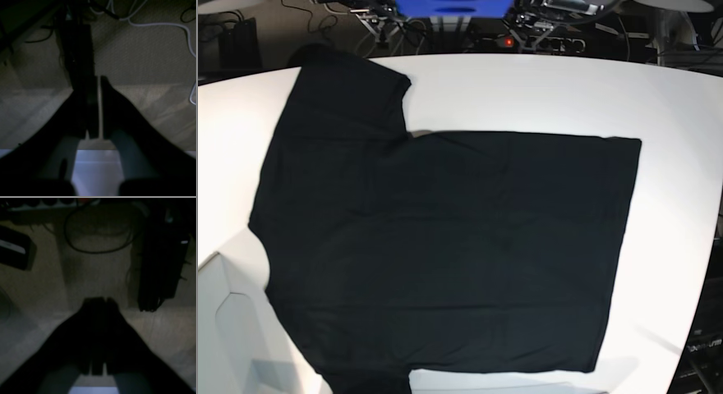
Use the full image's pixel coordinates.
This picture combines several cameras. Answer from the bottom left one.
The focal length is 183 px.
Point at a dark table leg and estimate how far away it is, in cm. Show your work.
Position in the image: (161, 272)
Endpoints: (142, 255), (184, 260)
Apparent size = sqrt((184 - 142)^2 + (260 - 255)^2) = 42 px
Physical size: about 12.4 cm
Distance = focal length * physical size / apparent size = 183 * 12.4 / 42 = 54.0 cm
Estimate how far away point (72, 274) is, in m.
0.646
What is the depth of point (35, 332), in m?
0.864
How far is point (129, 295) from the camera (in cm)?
69.2
